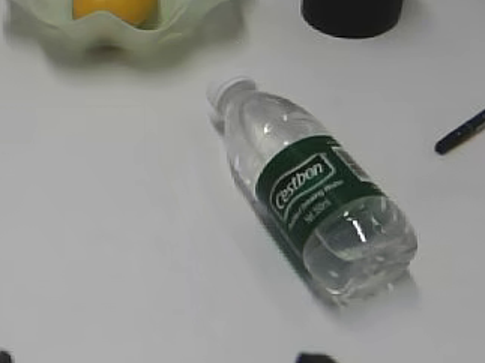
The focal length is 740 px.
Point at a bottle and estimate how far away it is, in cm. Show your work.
Pixel: (352, 239)
Endpoints: (265, 212), (344, 150)
Size in the image = sqrt((344 - 265)**2 + (212 - 150)**2) = 100 px
True size ~ 5.7 cm
Distance from the camera = focal length * true size / size in the image = 740 * 5.7 / 100 = 42.2 cm
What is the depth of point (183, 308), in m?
0.422
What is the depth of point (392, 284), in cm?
42.6
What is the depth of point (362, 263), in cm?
39.8
